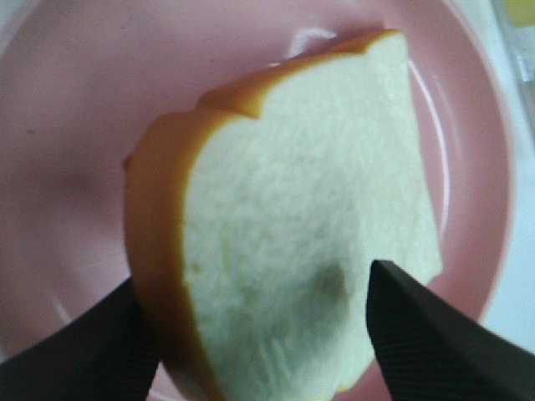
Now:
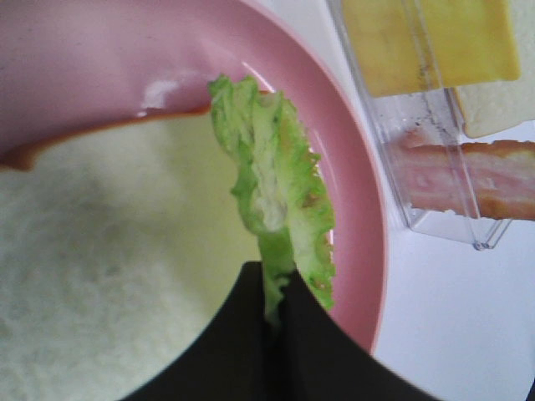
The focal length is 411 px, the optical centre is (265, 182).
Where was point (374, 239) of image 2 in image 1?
[496, 195]
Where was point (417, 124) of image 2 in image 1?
out of view
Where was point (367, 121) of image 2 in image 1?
[506, 56]
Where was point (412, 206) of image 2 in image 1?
out of view
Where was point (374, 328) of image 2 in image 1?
[486, 289]
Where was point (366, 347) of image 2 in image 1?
[474, 306]
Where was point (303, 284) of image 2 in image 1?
on the gripper
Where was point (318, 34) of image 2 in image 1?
out of view
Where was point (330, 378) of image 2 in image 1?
on the gripper
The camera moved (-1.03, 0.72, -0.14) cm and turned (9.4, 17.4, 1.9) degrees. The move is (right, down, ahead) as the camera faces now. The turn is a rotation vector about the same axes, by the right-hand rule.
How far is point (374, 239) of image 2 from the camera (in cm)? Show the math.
In image 1: (496, 195)
Lens distortion: small
Without the rotation = (496, 195) rotated by (-9.4, -17.4, -1.9) degrees = (355, 254)
Disparity in x = 355 - 374 = -19 px
Pixels from centre = 355 - 265 = 90 px
Depth = (focal length × move right - pixels from centre × move ahead) / disparity = (411 × (-1.03) - 90 × (-0.14)) / (-19) = (-423.33 - (-12.6)) / (-19) = -410.73 / (-19) = 21.6 cm
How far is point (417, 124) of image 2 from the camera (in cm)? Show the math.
In image 1: out of view, so can't triangulate
Estimated depth ≈ 23.2 cm
